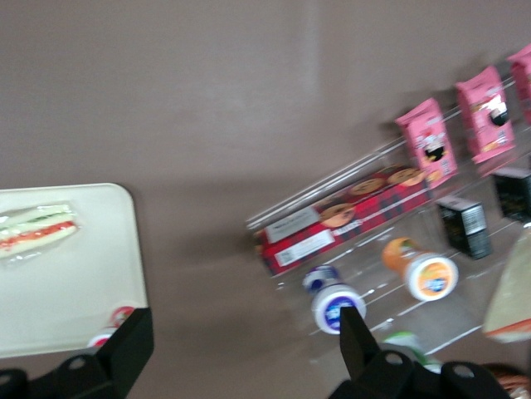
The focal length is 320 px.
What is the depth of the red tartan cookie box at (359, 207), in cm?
40.5
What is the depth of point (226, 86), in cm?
46.6
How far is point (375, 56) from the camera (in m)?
0.479
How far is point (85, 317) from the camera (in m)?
0.505
